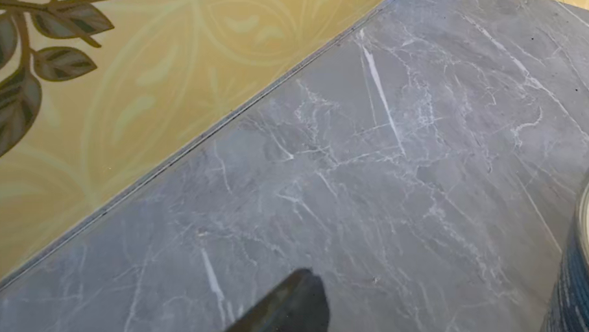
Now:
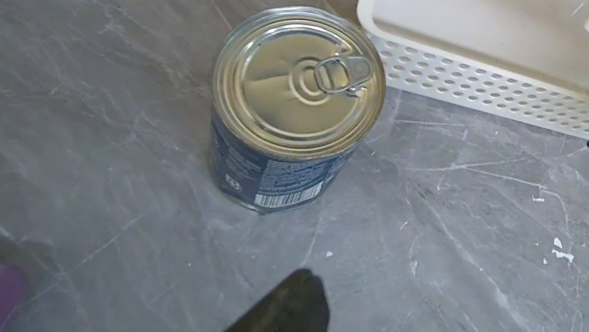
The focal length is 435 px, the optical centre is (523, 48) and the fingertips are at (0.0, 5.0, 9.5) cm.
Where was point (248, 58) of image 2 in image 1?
out of view
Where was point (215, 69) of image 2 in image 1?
[581, 221]
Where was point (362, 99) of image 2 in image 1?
out of view
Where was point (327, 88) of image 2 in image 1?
out of view
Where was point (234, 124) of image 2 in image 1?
out of view
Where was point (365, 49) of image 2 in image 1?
out of view
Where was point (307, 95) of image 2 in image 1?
out of view
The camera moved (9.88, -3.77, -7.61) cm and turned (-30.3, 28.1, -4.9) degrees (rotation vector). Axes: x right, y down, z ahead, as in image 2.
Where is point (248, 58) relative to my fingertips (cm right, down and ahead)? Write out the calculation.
Match in image 1: out of view, so can't triangulate
Estimated depth ≈ 22.5 cm
Right of the camera = (x - centre x) × depth / focal length = (248 - 523) × 22.5 / 435 = -14.2 cm
Down from the camera = (y - centre y) × depth / focal length = (58 - 48) × 22.5 / 435 = 0.5 cm
From the fingertips = (right, down, depth) - fingertips = (-14.2, 0.5, 22.5) - (0.0, 5.0, 9.5) = (-14.2, -4.5, 13.0) cm
Between the fingers? no
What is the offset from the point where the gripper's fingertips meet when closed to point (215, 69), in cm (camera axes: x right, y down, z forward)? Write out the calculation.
Match in image 1: (581, 221)
Lens distortion: small
Without the rotation = (581, 221) rotated by (30.3, -28.1, 4.9) degrees = (353, -25)
Shift in x = 353 - 215 = 138 px
Pixels from centre = 353 - 523 = -170 px
Depth = (focal length × move right - pixels from centre × move ahead) / shift = (435 × 9.88 - (-170) × (-7.61)) / 138 = (4297.8 - 1293.7) / 138 = 3004.1 / 138 = 21.8 cm
Right of the camera = (x - centre x) × depth / focal length = (215 - 523) × 21.8 / 435 = -15.4 cm
Down from the camera = (y - centre y) × depth / focal length = (69 - 48) × 21.8 / 435 = 1.1 cm
From the fingertips = (right, down, depth) - fingertips = (-15.4, 1.1, 21.8) - (0.0, 5.0, 9.5) = (-15.4, -3.9, 12.3) cm
Between the fingers? no
